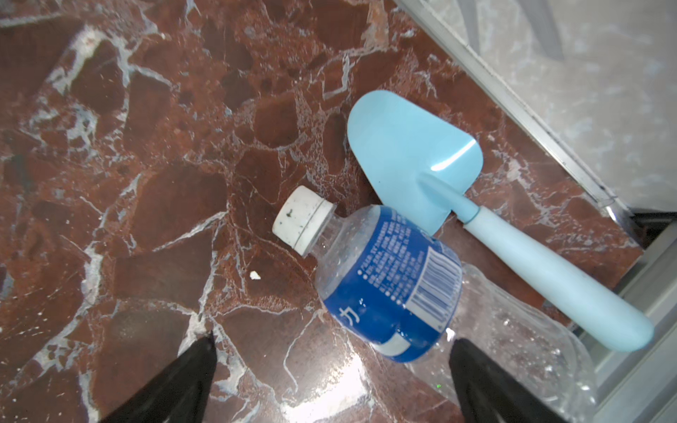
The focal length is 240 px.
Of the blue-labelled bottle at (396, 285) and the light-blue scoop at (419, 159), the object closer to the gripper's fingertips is the blue-labelled bottle.
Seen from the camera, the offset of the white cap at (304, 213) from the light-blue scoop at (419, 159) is 7.1 cm left, 3.3 cm down and 3.7 cm back.
